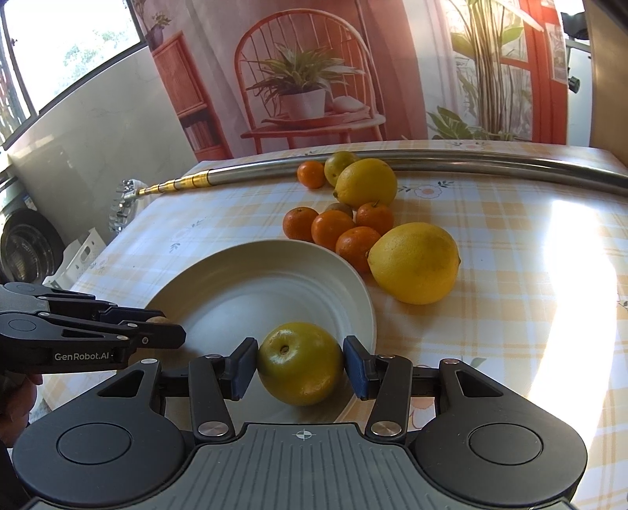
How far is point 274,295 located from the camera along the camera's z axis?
237mm

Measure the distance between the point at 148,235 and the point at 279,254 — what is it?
0.283 meters

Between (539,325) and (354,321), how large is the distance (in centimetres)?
13.4

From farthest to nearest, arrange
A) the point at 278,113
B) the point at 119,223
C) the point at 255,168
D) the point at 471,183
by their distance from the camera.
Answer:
the point at 278,113
the point at 119,223
the point at 255,168
the point at 471,183

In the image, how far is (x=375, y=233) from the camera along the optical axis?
225 millimetres

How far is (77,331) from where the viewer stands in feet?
0.416

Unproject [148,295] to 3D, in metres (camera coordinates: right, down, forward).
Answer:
(-0.173, 0.024, 0.302)

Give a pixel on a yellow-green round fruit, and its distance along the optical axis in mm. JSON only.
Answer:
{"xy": [300, 363], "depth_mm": 121}

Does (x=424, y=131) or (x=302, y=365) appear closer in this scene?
(x=302, y=365)

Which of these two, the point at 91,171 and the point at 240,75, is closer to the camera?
the point at 240,75

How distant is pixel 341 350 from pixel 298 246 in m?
0.125

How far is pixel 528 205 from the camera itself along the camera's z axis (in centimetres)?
23.2

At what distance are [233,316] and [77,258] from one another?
1103mm

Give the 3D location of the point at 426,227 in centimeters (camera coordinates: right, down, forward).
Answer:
(8.1, -3.0, 17.6)

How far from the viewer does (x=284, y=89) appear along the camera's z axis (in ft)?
2.348

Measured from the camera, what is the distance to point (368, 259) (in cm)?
20.4

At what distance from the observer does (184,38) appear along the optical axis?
0.656 metres

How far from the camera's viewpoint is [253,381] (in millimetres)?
185
